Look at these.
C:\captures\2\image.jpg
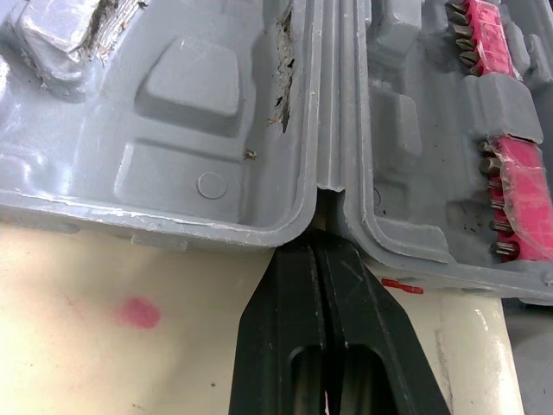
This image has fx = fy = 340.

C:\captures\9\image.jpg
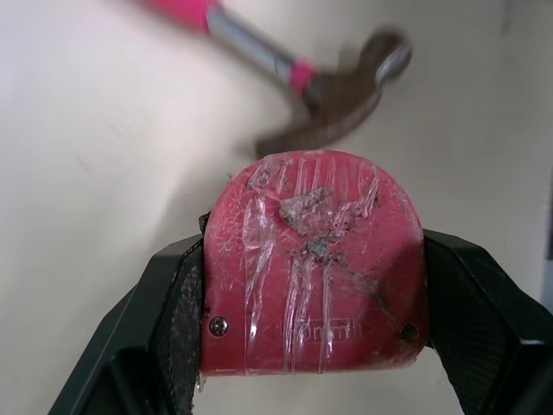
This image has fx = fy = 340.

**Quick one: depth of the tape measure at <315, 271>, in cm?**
8.2 cm.

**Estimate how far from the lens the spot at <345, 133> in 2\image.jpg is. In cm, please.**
8.6 cm.

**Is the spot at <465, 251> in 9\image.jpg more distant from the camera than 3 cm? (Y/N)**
Y.

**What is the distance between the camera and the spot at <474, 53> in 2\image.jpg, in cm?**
14.0 cm.

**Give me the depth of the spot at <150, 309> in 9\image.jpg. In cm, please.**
6.3 cm.

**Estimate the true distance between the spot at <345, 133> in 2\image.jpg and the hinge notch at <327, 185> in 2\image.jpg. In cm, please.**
1.5 cm.

